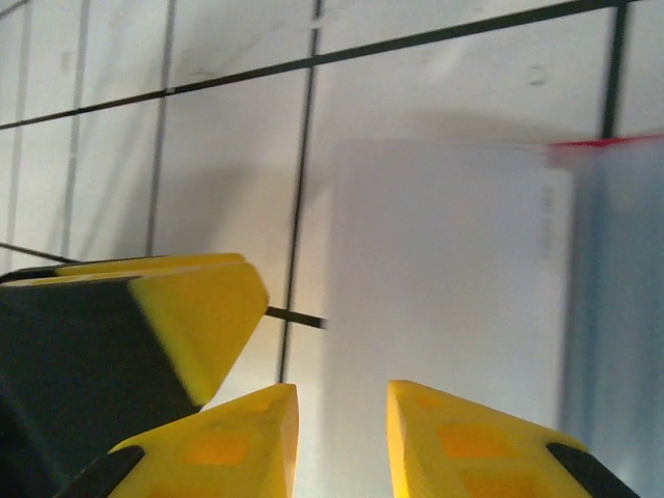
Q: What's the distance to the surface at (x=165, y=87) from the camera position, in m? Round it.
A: 0.21
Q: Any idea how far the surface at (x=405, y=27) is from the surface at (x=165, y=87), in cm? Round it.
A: 14
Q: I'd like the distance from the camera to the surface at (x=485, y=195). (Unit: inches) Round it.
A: 5
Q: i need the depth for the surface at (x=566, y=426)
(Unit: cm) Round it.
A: 10
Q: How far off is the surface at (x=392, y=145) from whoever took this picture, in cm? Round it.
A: 14
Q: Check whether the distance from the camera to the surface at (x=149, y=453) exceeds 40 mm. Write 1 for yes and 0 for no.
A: 1
